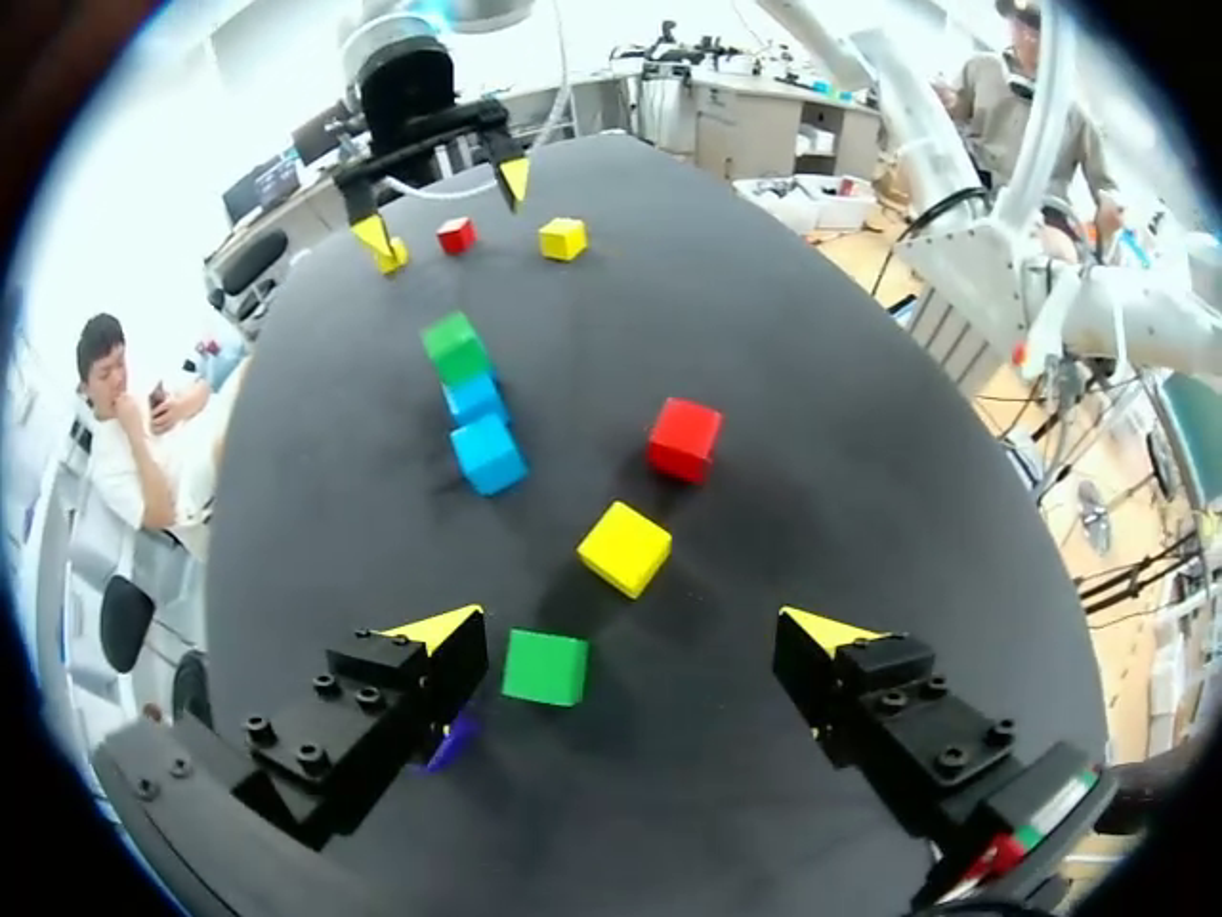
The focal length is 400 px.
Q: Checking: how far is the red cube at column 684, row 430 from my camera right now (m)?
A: 0.208m
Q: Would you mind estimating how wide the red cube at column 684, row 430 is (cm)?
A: 3.4cm
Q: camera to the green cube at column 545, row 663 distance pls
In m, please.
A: 0.155m
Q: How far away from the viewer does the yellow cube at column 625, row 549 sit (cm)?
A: 17.9cm
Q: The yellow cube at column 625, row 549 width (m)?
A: 0.035m
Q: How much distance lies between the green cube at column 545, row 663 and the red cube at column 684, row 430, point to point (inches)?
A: 5.2in
